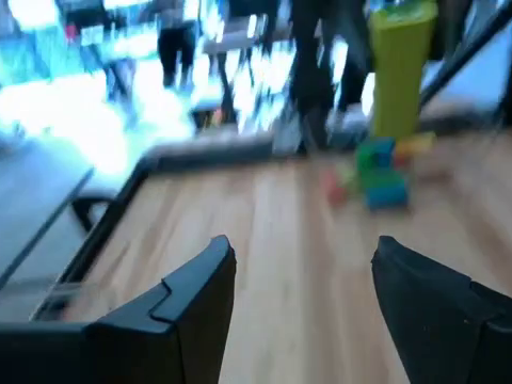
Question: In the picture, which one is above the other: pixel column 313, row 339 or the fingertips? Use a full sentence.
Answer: The fingertips appear above pixel column 313, row 339 in the picture.

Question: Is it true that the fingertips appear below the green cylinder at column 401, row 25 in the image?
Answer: Yes.

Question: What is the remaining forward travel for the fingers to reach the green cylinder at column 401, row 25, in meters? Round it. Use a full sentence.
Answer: Looking down the gripper's axis, the fingertips are behind the green cylinder at column 401, row 25 by 0.07 m.

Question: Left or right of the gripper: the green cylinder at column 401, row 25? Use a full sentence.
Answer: To grasp the green cylinder at column 401, row 25, the jaws have to slide right.

